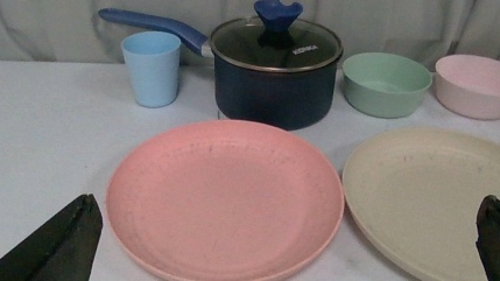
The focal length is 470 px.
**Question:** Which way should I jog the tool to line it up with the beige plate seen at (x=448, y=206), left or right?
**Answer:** right

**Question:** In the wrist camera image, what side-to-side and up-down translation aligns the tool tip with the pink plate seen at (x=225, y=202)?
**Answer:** 1.9cm left, 24.9cm down

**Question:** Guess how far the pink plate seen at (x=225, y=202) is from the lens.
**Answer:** 46.4cm

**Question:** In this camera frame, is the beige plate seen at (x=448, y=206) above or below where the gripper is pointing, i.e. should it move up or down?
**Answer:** down

